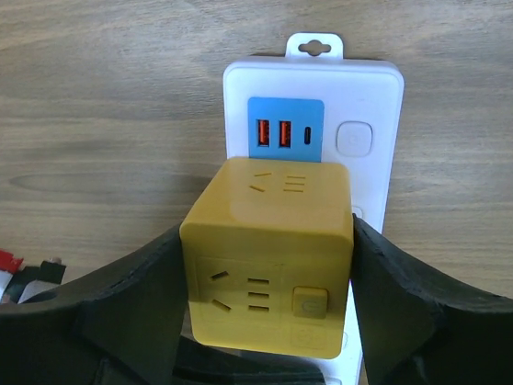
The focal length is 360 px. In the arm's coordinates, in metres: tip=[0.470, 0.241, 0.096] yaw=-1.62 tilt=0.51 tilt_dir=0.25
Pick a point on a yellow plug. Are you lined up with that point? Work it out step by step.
Yellow plug: at (267, 233)
Where the gripper would land: (271, 227)
Offset right in the image ≈ 0.005 m
Offset up in the image ≈ 0.015 m
Image right, in the arm's axes = (cos(yaw), sin(yaw)) = (cos(-1.62), sin(-1.62)) = (-0.049, -0.999)
Image up, in the arm's axes = (-sin(yaw), cos(yaw)) = (0.999, -0.049)
Move = offset right · image right + offset up · image up = 0.005 · (-0.049, -0.999) + 0.015 · (0.999, -0.049) = (0.015, -0.006) m
Goal = tip + move = (0.470, 0.241) + (0.015, -0.006) = (0.485, 0.235) m
Distance to move = √(0.015² + (-0.006)²) = 0.016 m
Lined up (within 0.02 m)? 0.016 < 0.02, so yes
